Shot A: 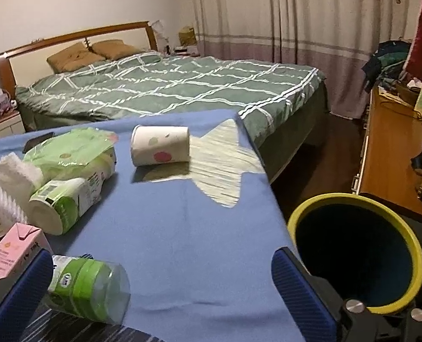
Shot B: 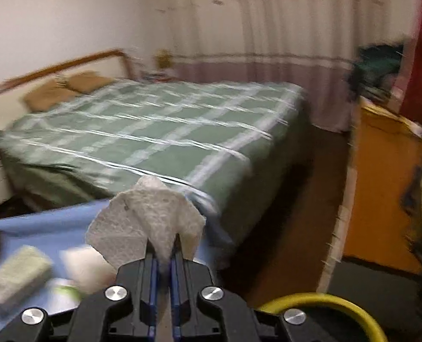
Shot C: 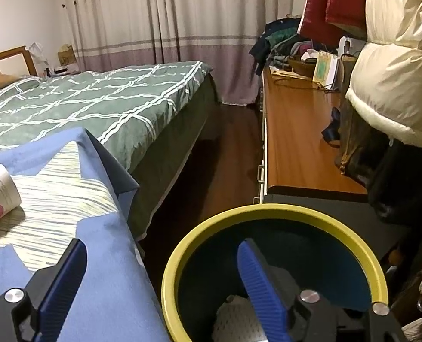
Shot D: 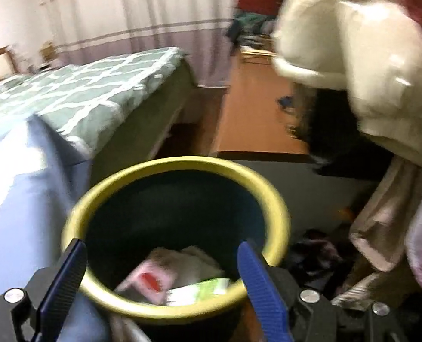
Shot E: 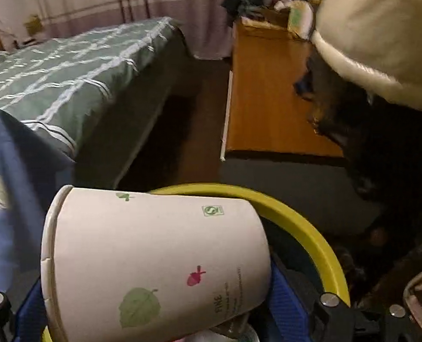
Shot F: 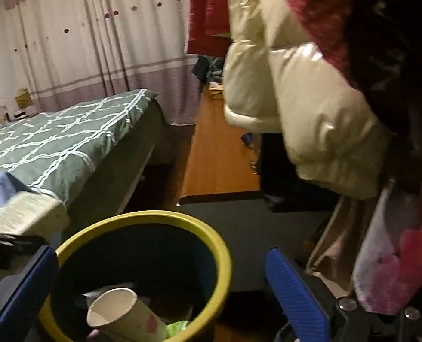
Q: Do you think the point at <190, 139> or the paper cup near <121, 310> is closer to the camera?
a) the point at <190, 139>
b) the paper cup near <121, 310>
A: b
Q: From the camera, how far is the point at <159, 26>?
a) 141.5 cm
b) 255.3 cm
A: b
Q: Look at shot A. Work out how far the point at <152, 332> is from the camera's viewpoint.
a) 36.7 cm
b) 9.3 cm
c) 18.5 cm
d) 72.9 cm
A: c
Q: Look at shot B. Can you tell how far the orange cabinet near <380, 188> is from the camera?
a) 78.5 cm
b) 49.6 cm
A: a
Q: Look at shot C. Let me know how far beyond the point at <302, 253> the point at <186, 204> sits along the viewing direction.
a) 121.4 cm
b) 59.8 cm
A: a
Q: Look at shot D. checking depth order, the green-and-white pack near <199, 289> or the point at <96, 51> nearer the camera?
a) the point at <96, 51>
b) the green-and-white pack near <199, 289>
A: b
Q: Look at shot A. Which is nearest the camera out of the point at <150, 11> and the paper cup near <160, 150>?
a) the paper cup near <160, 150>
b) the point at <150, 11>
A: a
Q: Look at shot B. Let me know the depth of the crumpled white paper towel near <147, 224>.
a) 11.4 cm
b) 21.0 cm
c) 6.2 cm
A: a
